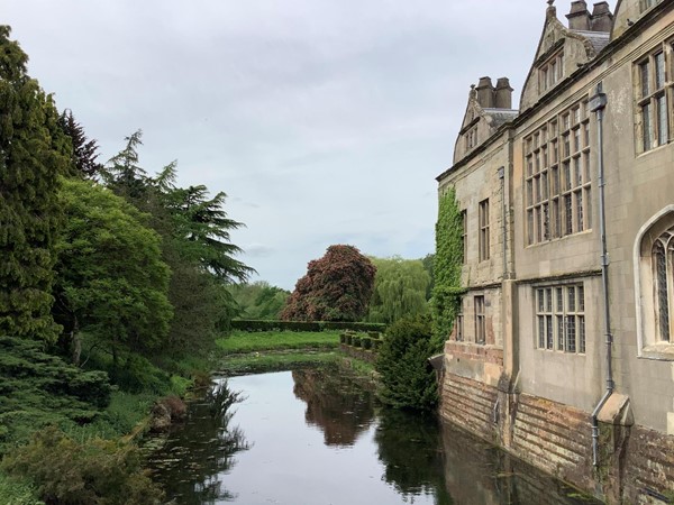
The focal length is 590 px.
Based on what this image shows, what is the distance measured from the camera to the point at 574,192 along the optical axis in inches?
495

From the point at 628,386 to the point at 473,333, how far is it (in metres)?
7.78

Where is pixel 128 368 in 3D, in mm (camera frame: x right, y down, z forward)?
(-7288, 4067, 20766)

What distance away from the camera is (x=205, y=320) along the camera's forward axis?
24.4 metres

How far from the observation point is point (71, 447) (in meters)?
8.32

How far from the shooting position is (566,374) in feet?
41.2

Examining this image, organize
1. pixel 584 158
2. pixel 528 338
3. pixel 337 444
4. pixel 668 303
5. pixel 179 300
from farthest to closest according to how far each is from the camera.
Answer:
1. pixel 179 300
2. pixel 337 444
3. pixel 528 338
4. pixel 584 158
5. pixel 668 303

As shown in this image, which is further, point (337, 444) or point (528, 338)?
point (337, 444)

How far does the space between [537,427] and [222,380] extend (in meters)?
22.1

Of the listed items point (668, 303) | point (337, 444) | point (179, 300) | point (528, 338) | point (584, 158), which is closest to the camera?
point (668, 303)

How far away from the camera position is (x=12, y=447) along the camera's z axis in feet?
32.6

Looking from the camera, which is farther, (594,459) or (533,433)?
(533,433)

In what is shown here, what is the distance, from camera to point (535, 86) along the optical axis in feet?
48.3

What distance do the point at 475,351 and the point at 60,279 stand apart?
12.2 meters

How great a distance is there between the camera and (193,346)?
916 inches

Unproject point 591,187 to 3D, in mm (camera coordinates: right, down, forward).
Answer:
(5083, -1290, 11859)

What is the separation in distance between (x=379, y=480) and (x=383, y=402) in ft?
31.5

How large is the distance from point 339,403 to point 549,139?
1495 centimetres

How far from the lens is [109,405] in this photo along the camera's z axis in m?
16.2

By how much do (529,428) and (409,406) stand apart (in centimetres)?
814

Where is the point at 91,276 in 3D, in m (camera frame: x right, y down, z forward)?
(-7.08, 0.70, 17.12)

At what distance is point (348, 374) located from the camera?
1395 inches
